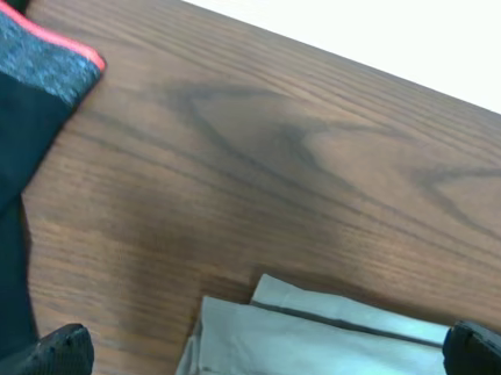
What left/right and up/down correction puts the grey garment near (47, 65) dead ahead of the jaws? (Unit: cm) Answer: 14.2 centimeters to the left, 5.0 centimeters up
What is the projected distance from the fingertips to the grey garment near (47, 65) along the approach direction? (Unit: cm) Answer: roughly 18.3 centimeters
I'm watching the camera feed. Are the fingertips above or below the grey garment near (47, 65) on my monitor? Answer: below
